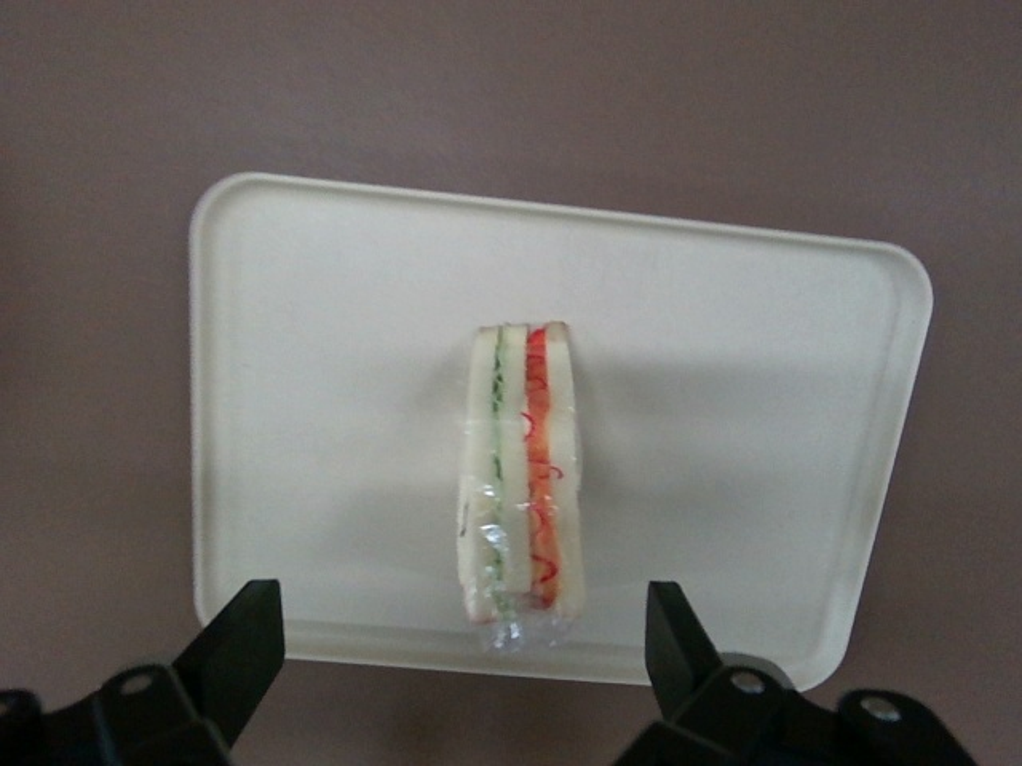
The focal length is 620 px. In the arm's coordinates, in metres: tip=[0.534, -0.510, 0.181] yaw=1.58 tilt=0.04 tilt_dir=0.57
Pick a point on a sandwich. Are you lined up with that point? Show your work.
Sandwich: pixel (521, 489)
Spot straight below the gripper: (481, 462)
Gap right in the image ≈ 0.018 m
Gap up in the image ≈ -0.010 m
Image right, in the arm's axes = (cos(yaw), sin(yaw)) = (cos(1.58), sin(1.58)) = (-0.009, 1.000)
Image up, in the arm's axes = (-sin(yaw), cos(yaw)) = (-1.000, -0.009)
Move = gap right × image right + gap up × image up = 0.018 × (-0.009, 1.000) + (-0.010) × (-1.000, -0.009) = (0.010, 0.018) m
New position = tip + move = (0.534, -0.510) + (0.010, 0.018) = (0.544, -0.492) m
Length of the move = √(0.010² + 0.018²) = 0.021 m
Lined up (within 0.02 m)? 0.021 ≥ 0.02, so no
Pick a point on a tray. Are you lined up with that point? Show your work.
Tray: pixel (320, 417)
Spot straight below the gripper: (481, 462)
Gap right in the image ≈ -0.089 m
Gap up in the image ≈ 0.005 m
Image right, in the arm's axes = (cos(yaw), sin(yaw)) = (cos(1.58), sin(1.58)) = (-0.009, 1.000)
Image up, in the arm's axes = (-sin(yaw), cos(yaw)) = (-1.000, -0.009)
Move = gap right × image right + gap up × image up = -0.089 × (-0.009, 1.000) + 0.005 × (-1.000, -0.009) = (-0.004, -0.089) m
New position = tip + move = (0.534, -0.510) + (-0.004, -0.089) = (0.530, -0.599) m
Length of the move = √((-0.004)² + (-0.089)²) = 0.089 m
Lined up (within 0.02 m)? 0.089 ≥ 0.02, so no
